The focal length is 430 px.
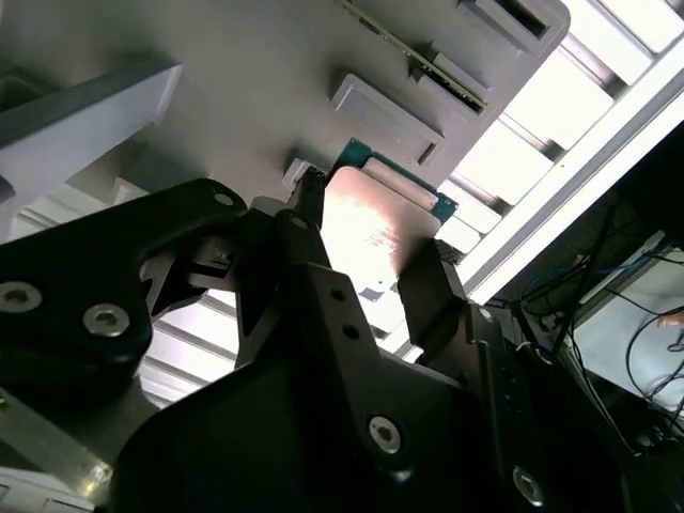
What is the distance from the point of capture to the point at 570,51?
19.9cm

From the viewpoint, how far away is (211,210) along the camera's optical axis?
0.099 meters

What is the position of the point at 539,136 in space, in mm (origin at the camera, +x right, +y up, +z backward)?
(105, 62, -222)

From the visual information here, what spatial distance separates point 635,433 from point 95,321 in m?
2.040

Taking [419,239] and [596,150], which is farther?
[596,150]

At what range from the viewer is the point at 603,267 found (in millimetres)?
1057

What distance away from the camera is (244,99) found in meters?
0.208

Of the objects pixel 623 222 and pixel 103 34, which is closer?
pixel 103 34

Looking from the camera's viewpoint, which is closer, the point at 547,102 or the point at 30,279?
the point at 30,279

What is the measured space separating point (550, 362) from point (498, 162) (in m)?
0.149

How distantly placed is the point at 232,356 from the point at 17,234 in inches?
6.31

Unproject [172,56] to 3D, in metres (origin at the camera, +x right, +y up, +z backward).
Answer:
(-0.079, 0.093, -0.198)

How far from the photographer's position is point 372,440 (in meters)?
0.060

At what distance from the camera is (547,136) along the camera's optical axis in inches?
8.72

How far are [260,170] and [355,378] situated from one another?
178 millimetres

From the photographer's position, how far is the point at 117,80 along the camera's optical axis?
0.159 meters

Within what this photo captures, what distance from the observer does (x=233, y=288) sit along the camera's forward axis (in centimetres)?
10.8

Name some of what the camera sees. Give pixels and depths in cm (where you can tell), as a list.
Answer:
- memory stick (416, 50)
- grey holder (267, 95): 20.6 cm
- cpu (373, 220): 14.5 cm
